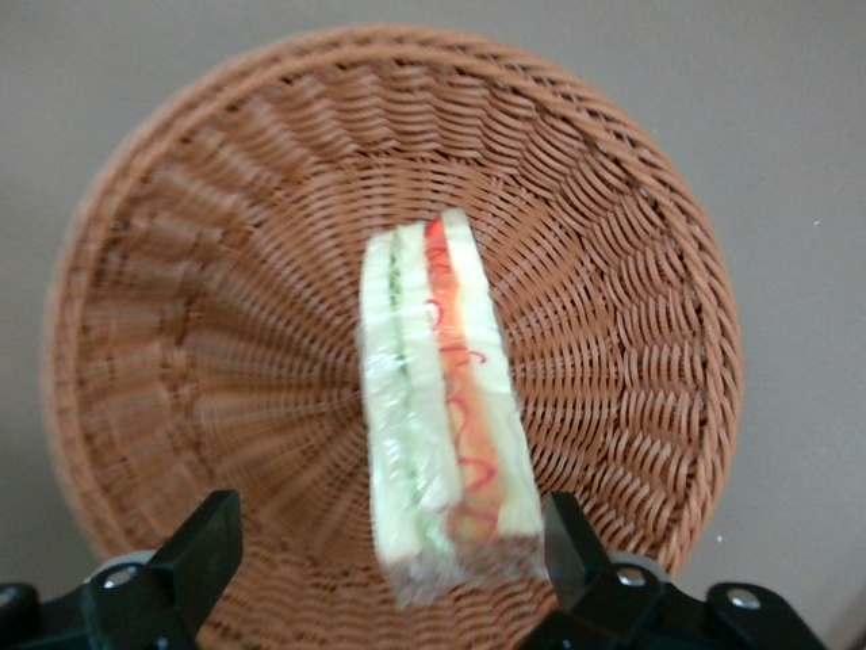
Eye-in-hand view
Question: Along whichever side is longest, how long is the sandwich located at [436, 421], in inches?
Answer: 5.4 inches

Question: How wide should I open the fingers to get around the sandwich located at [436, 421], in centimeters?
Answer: 5.0 centimeters

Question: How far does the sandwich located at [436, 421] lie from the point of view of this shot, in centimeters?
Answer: 16.5 centimeters

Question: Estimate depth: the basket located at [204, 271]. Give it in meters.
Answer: 0.252 meters

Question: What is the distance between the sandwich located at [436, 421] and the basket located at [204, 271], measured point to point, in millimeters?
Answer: 153 millimeters

